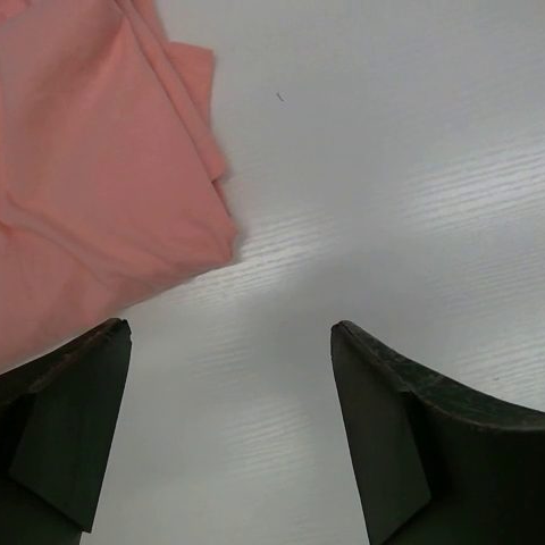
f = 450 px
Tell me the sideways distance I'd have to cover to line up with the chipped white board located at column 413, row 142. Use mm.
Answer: right by 113 mm
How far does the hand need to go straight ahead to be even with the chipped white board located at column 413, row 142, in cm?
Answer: 16.2 cm
